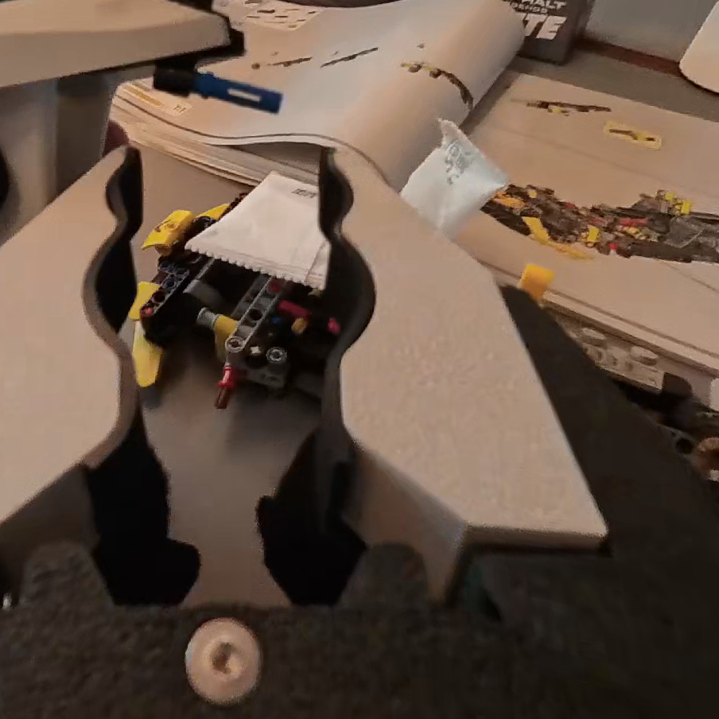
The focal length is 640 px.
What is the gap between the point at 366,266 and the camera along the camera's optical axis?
3.88 inches

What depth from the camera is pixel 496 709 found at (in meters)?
0.056

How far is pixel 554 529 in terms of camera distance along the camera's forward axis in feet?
0.238

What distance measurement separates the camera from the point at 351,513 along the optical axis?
8.1cm

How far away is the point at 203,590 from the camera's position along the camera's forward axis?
0.216m

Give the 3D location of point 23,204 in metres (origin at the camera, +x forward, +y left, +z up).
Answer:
(0.130, 0.076, 0.035)

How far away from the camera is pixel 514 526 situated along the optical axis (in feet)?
0.236

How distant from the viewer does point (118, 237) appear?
0.096 m

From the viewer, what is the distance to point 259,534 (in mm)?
228

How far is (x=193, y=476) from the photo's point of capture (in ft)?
0.774
